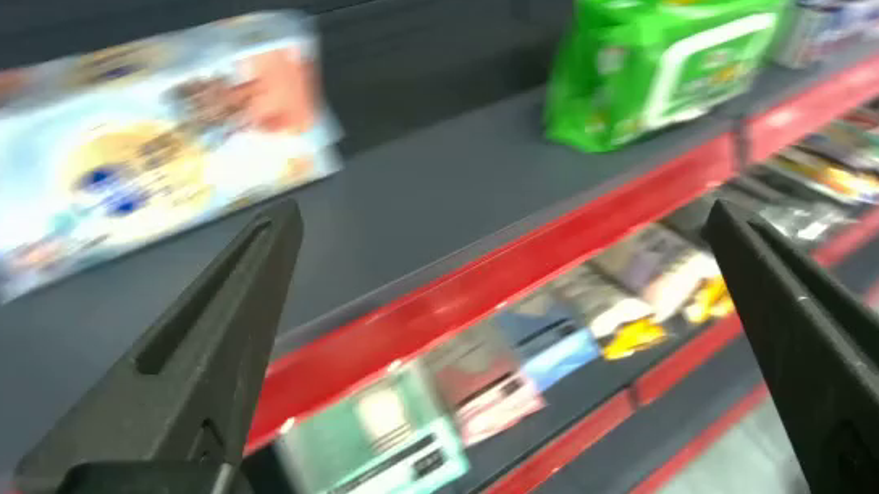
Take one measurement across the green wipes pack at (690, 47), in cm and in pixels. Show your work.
Physical span ≈ 18.8 cm
Opposite edges: (550, 86), (777, 23)
Apparent span = √((777 - 550)² + (86 - 23)²) = 236 px
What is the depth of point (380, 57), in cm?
59.1
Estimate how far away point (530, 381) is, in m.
0.71
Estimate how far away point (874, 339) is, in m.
0.09
